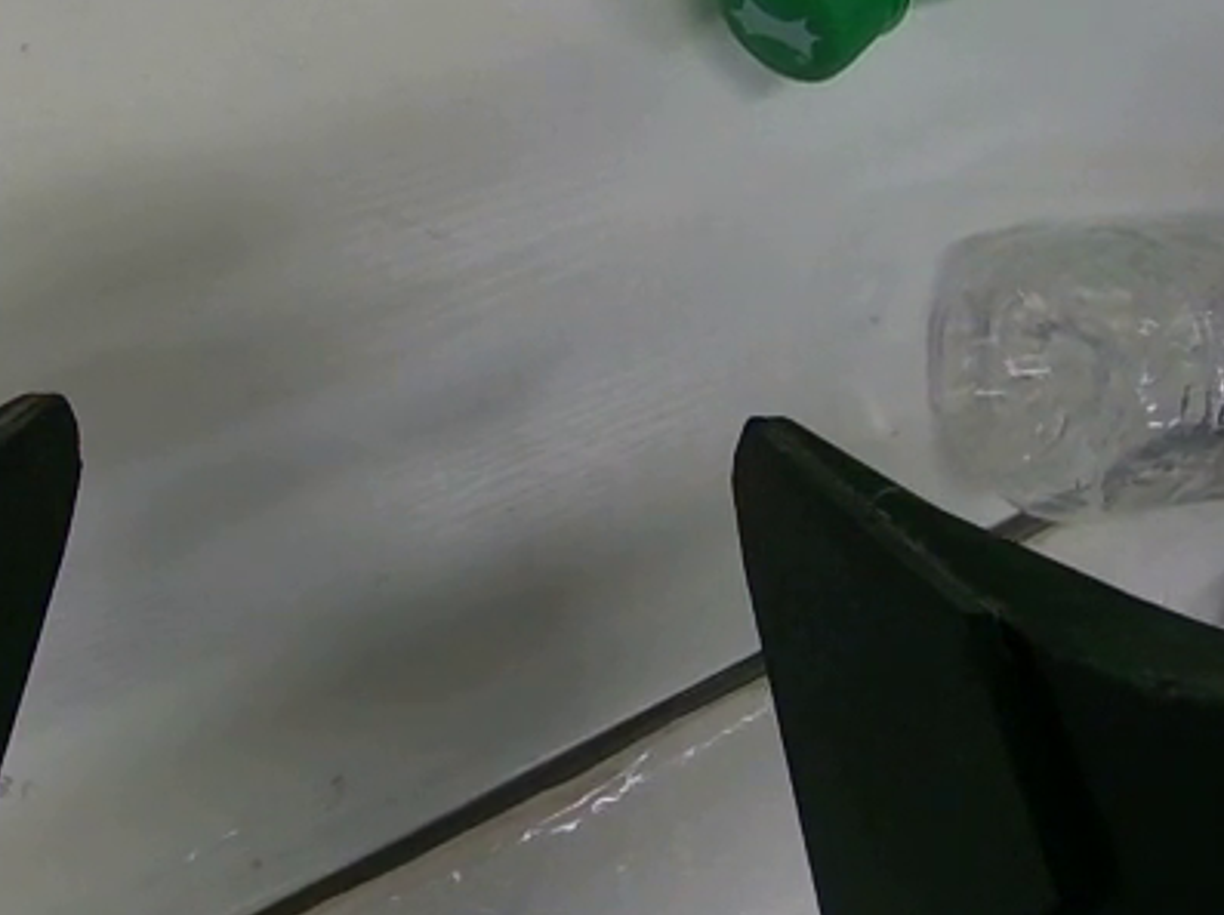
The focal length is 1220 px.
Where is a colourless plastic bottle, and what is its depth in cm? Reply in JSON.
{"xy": [1120, 368], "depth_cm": 30.1}
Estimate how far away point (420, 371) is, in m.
0.232
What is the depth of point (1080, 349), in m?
0.296
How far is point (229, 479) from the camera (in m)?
0.219
